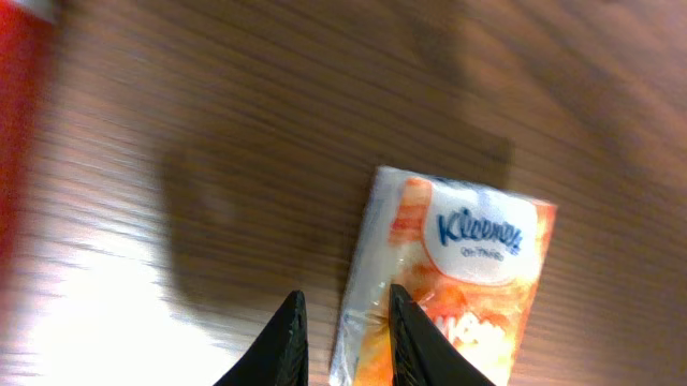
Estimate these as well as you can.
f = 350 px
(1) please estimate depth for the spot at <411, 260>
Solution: 10.5 cm
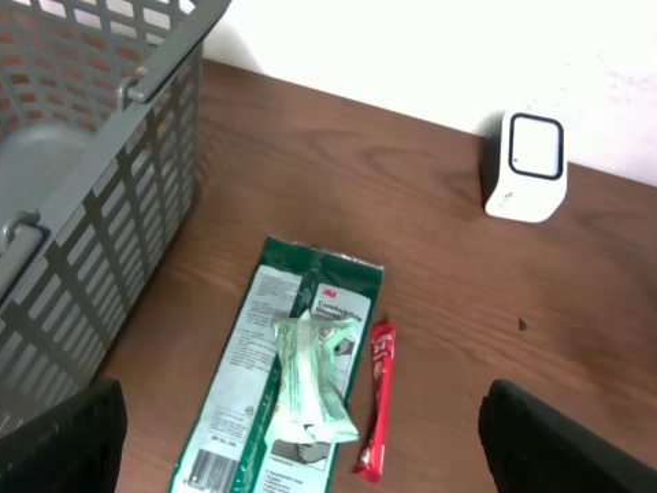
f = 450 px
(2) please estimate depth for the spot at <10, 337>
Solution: 21.9 cm
